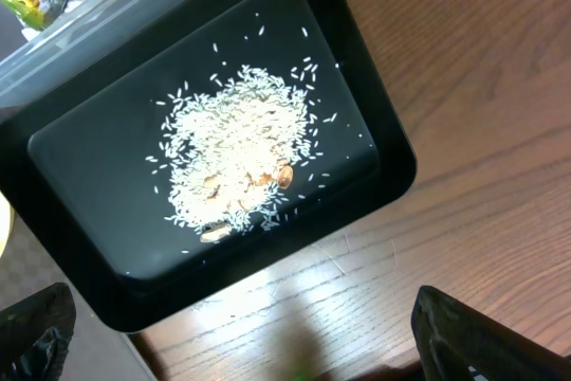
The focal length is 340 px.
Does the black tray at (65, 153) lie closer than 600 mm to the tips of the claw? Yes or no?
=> yes
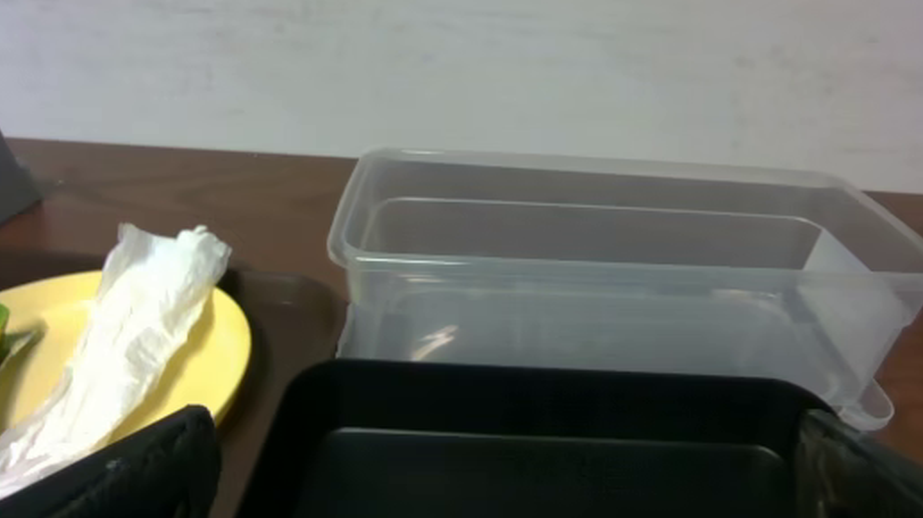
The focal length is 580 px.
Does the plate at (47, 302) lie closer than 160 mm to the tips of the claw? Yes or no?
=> no
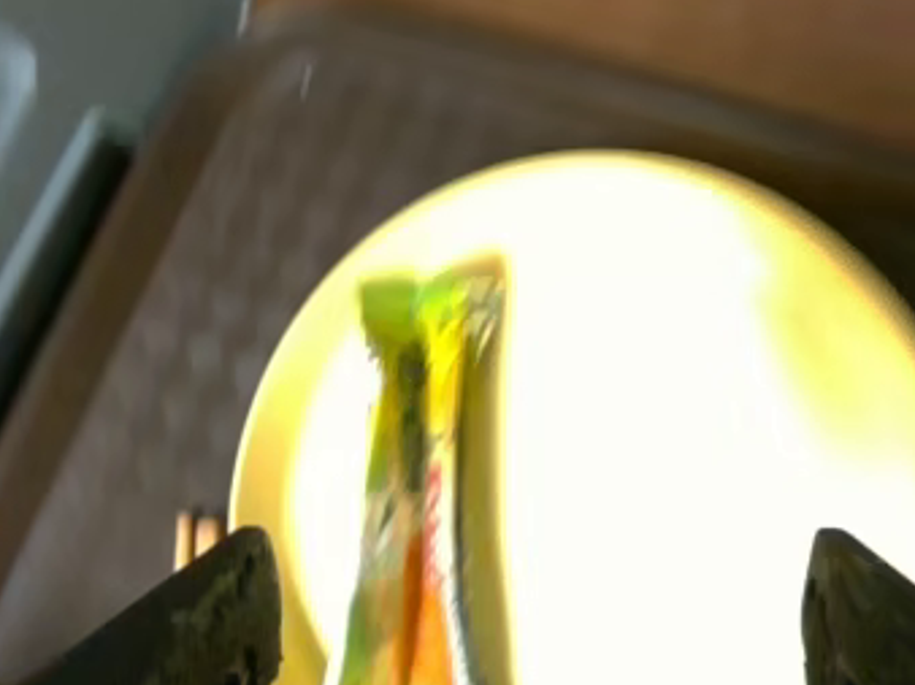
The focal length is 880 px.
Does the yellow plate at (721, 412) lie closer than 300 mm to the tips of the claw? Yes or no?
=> yes
